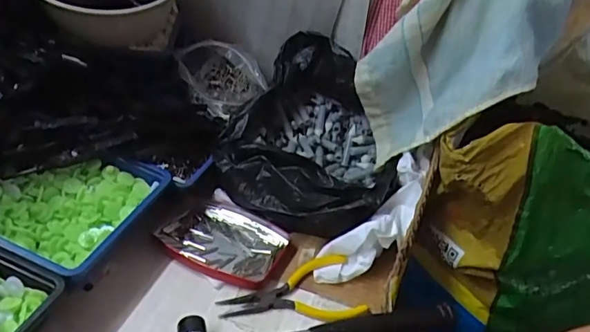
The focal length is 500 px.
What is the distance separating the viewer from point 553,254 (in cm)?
44.2

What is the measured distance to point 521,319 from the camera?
0.520 m

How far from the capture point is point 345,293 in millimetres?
450

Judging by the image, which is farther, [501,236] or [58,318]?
[501,236]

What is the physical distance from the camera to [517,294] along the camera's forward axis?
502mm

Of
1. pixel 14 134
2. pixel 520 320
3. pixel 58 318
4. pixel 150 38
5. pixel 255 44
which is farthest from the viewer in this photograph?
pixel 255 44

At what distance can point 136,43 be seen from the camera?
56.6 centimetres

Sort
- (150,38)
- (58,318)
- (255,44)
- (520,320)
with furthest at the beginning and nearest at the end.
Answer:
1. (255,44)
2. (150,38)
3. (520,320)
4. (58,318)

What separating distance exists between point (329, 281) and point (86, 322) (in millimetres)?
209

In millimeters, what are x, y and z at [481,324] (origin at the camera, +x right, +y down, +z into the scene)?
(206, 174, 546)

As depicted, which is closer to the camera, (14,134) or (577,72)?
(14,134)

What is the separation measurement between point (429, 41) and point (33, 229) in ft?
1.290

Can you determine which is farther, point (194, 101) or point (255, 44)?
point (255, 44)

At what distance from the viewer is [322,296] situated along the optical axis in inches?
17.56

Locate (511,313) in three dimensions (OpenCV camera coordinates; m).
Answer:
(0.225, 0.153, 0.515)

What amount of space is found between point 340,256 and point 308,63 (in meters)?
0.247

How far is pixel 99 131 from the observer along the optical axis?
0.470 meters

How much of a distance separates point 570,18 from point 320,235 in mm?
295

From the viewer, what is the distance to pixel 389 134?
1.755 feet

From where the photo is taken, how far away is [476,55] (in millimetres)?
430

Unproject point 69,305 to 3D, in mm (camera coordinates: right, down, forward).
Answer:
(-187, 115, 410)

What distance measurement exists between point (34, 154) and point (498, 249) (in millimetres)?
439

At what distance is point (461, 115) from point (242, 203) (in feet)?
0.729
